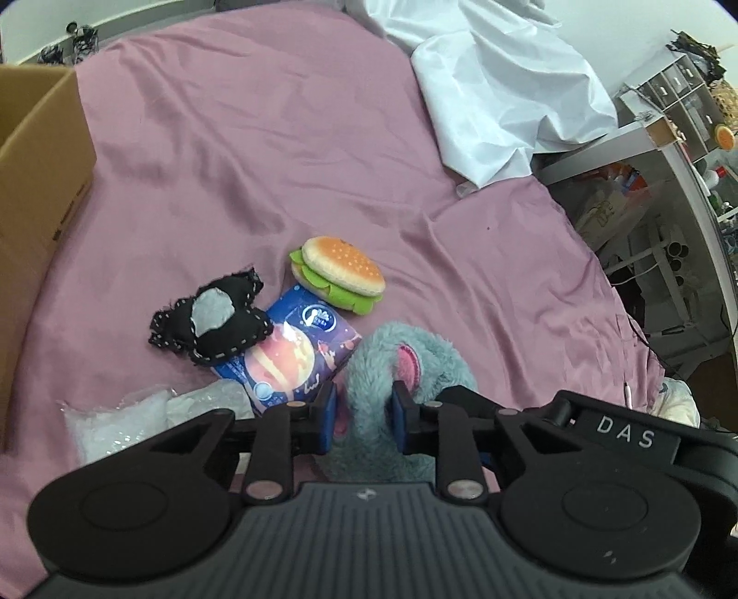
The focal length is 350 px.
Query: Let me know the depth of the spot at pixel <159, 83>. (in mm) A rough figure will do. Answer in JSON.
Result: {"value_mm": 199}
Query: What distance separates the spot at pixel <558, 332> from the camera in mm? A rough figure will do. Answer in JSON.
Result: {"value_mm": 312}
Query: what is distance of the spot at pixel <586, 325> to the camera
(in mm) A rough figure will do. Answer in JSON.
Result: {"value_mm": 358}
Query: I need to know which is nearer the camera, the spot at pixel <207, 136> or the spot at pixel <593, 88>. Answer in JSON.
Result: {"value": "spot at pixel <207, 136>"}
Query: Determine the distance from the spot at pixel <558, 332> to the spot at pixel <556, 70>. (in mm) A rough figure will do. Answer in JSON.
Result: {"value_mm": 433}
